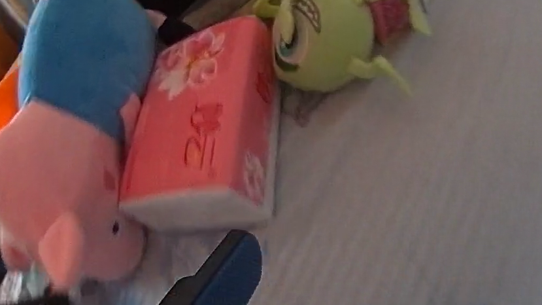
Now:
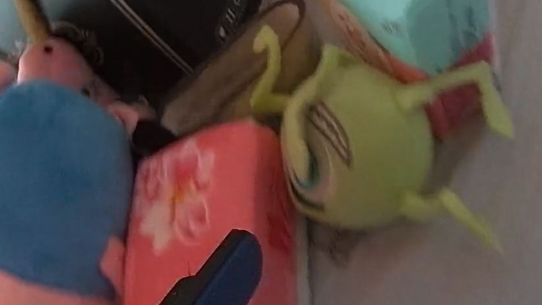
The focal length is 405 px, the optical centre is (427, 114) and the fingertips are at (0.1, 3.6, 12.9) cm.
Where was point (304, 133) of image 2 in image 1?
[292, 15]
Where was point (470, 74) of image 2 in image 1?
out of view
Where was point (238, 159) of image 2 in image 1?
[241, 39]
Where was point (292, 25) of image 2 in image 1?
out of view
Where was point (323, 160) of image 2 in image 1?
[302, 29]
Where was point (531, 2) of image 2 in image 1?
out of view
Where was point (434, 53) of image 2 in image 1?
out of view
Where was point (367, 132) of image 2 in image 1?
[332, 12]
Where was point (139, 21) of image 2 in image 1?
out of view
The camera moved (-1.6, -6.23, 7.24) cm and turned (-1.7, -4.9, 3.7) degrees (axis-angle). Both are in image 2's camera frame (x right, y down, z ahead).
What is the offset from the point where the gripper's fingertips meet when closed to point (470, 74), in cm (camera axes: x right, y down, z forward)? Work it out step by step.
Match in image 1: out of view, so can't triangulate
Estimated depth ≈ 15.2 cm
Right of the camera = (x − centre x) × depth / focal length = (470 − 427) × 15.2 / 405 = 1.6 cm
Down from the camera = (y − centre y) × depth / focal length = (74 − 114) × 15.2 / 405 = -1.5 cm
Offset = (right, down, depth) − fingertips = (1.6, -1.5, 15.2) − (0.1, 3.6, 12.9) = (1.5, -5.1, 2.3) cm
Between the fingers? no
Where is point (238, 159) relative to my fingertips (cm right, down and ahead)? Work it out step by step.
Match in image 1: (241, 39)
Lens distortion: too large to triangulate
Estimated depth ≈ 14.5 cm
Right of the camera ≈ -7.4 cm
Down from the camera ≈ 1.7 cm
Offset = (right, down, depth) − fingertips = (-7.4, 1.7, 14.5) − (0.1, 3.6, 12.9) = (-7.5, -1.9, 1.6) cm
Between the fingers? no
